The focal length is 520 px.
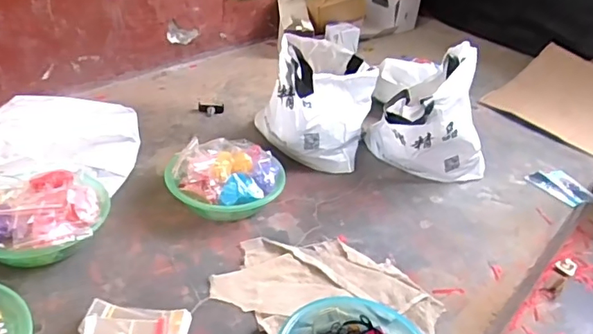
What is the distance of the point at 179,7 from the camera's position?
1613 millimetres

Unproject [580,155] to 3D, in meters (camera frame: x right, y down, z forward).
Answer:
(0.822, -0.033, 1.502)

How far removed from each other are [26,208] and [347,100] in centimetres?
75.1

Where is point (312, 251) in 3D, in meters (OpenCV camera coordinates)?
(0.030, 0.162, 1.001)

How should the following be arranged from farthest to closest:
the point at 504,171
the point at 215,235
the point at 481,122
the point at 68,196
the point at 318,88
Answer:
the point at 481,122
the point at 504,171
the point at 318,88
the point at 215,235
the point at 68,196

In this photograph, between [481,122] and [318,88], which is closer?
[318,88]

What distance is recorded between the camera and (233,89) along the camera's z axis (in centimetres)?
159.1

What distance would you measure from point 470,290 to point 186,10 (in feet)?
3.931

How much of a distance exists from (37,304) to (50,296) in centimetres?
2.2

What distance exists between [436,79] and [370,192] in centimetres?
33.5

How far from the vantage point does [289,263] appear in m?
0.962

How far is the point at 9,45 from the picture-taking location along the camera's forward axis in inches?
49.72

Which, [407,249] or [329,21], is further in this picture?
[329,21]

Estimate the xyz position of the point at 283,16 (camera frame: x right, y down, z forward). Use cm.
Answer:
(-4.8, -56.0, 193.7)

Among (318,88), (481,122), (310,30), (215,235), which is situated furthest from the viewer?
(310,30)

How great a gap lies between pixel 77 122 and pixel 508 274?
940 mm

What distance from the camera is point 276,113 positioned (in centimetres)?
124.2

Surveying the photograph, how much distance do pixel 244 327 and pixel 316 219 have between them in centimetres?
33.2

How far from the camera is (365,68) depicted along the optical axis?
1390mm

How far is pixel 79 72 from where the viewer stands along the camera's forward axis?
1.446 m

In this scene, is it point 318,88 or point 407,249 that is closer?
point 407,249

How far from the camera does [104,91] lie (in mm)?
1476

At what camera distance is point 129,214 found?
3.402 feet
